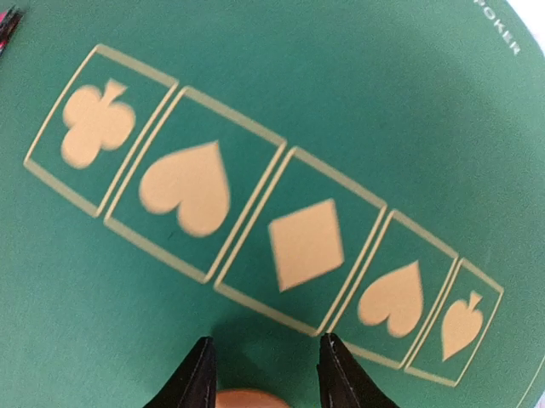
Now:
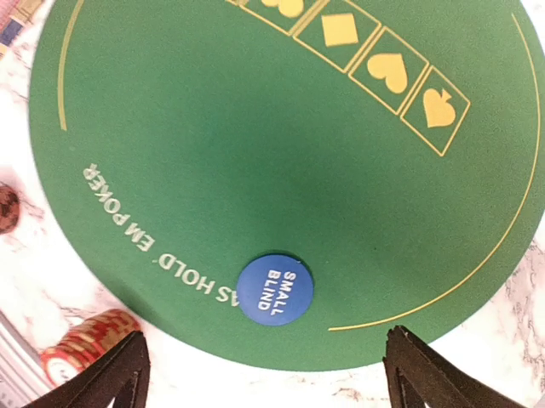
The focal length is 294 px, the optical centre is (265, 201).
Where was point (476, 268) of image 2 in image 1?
out of view
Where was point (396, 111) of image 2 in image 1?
[400, 363]
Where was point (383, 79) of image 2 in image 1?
[384, 321]
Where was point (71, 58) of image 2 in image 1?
out of view
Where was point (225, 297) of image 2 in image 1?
out of view
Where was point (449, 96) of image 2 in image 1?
[478, 299]
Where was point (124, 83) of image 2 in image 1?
out of view
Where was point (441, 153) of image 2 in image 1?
[456, 382]
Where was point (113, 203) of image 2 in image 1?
out of view
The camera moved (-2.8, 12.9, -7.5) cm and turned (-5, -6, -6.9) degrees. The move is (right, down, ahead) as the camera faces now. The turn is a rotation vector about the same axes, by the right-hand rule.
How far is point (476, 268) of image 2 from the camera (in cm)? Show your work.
Match in image 1: out of view, so can't triangulate
Estimated depth ~ 18.5 cm
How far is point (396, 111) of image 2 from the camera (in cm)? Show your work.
Match in image 1: (400, 363)
Lens distortion: too large to triangulate
Estimated depth ~ 17.9 cm
